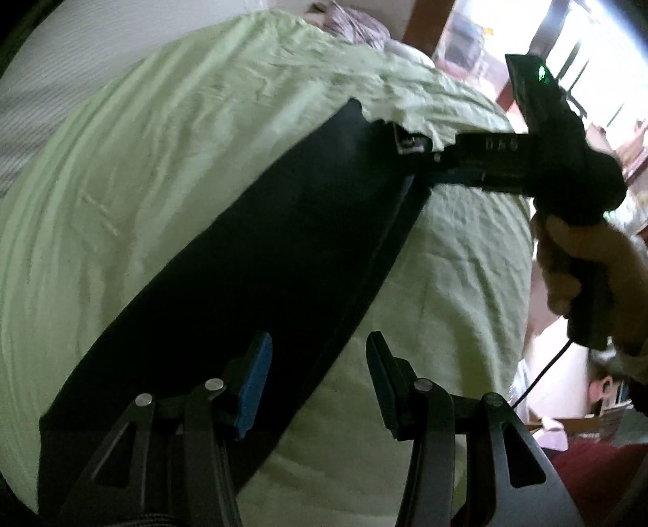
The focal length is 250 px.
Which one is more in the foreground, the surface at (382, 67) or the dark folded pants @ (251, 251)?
dark folded pants @ (251, 251)
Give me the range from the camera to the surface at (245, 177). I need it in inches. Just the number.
8.3
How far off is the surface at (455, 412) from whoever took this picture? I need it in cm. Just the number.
6.5
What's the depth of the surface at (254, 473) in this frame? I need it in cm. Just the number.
13.4
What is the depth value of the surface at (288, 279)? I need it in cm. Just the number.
17.4
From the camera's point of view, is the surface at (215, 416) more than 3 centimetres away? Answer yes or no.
yes
